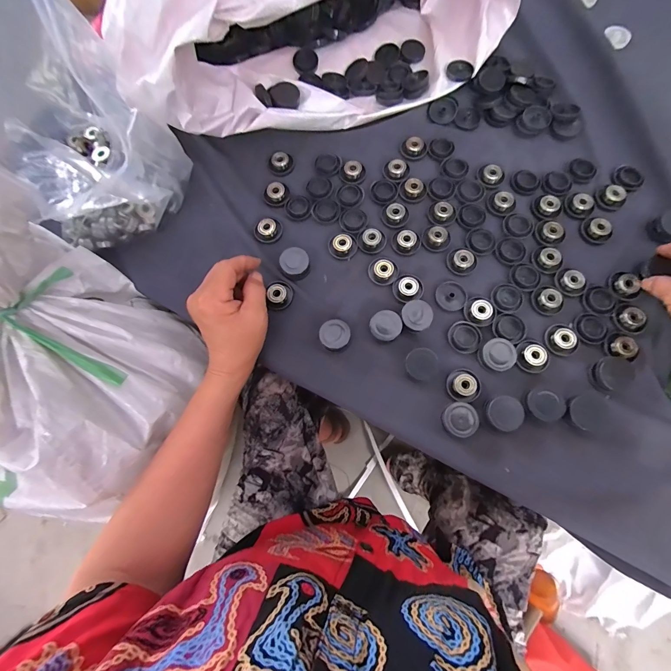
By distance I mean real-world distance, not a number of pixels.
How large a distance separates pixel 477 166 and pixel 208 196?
1.098 feet

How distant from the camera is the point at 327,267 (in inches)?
15.21

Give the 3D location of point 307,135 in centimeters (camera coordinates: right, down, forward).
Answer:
(-3.6, -25.3, 42.0)

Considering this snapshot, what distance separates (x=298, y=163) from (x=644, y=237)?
0.41 metres

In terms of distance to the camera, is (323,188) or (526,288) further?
(323,188)

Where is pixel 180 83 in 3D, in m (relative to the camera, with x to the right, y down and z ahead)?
(-0.144, -0.235, 0.309)

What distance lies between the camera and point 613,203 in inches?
15.22

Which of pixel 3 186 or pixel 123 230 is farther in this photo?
pixel 123 230

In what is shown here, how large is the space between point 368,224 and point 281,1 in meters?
0.21

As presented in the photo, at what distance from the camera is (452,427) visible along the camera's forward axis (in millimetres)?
316

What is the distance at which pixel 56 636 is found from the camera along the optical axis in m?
0.22

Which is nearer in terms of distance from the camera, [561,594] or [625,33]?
[625,33]

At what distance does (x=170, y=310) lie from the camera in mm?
418

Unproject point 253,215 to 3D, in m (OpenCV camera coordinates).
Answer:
(-0.101, -0.148, 0.408)

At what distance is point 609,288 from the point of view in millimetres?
361

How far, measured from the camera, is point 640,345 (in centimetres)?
34.4

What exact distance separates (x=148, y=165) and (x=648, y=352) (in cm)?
53.7

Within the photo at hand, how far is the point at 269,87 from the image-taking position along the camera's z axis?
39.4 cm

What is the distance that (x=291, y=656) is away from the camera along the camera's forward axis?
0.20 meters

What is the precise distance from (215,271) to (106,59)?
214 millimetres

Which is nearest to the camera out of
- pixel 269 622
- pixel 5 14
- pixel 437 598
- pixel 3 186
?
pixel 269 622

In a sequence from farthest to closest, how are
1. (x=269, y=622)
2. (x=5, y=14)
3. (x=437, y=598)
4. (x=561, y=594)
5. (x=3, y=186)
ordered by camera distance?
(x=561, y=594) → (x=5, y=14) → (x=3, y=186) → (x=437, y=598) → (x=269, y=622)

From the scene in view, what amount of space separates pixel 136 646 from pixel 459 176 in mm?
521
